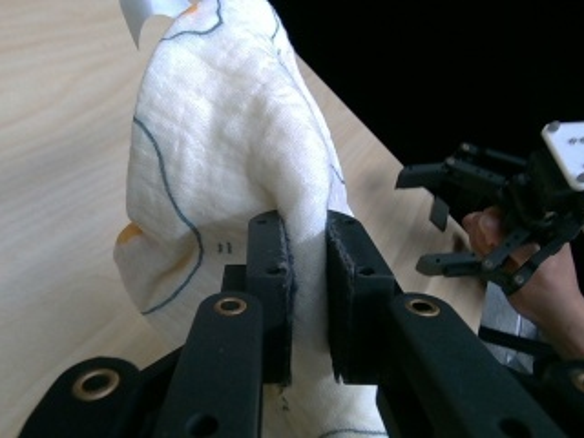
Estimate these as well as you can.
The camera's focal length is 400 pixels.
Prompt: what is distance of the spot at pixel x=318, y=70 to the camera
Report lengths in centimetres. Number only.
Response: 51.7

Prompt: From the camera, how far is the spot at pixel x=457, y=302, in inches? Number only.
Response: 14.8

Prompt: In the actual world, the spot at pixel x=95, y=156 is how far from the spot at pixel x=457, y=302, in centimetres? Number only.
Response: 32.9

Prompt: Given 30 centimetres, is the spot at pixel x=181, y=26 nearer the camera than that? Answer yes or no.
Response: Yes.

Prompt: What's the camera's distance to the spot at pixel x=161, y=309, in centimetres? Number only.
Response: 14.1

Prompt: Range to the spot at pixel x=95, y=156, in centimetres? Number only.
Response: 23.7

